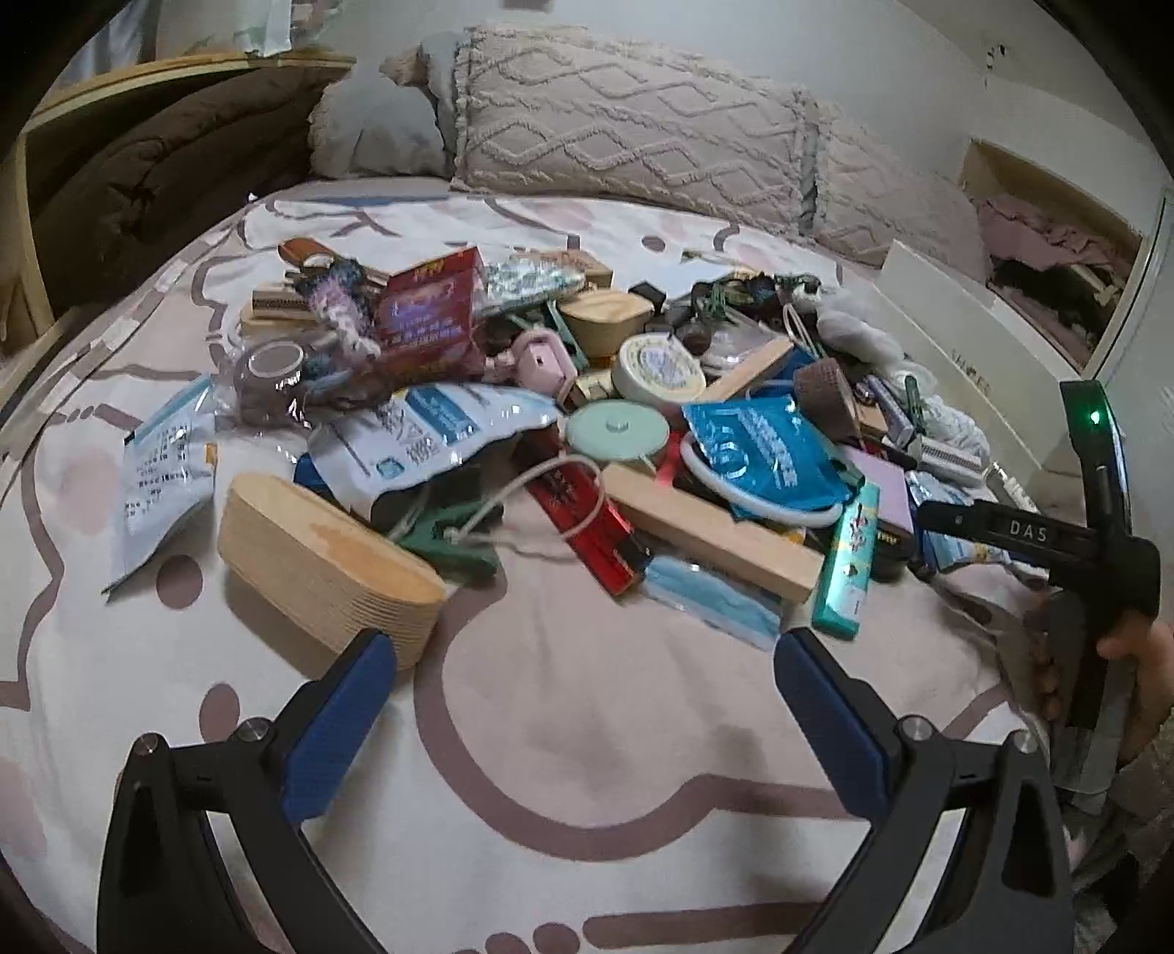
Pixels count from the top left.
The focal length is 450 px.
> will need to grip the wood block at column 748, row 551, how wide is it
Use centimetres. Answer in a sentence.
The estimated width of the wood block at column 748, row 551 is 2.1 centimeters.
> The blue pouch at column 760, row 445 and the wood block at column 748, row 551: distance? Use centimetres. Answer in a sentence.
The wood block at column 748, row 551 lies at a distance from the blue pouch at column 760, row 445 of about 5.2 centimeters.
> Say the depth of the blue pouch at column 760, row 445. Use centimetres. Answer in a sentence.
The blue pouch at column 760, row 445 is at a depth of 18.0 centimeters.
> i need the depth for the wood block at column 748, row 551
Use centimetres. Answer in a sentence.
The range from the camera to the wood block at column 748, row 551 is 15.4 centimeters.
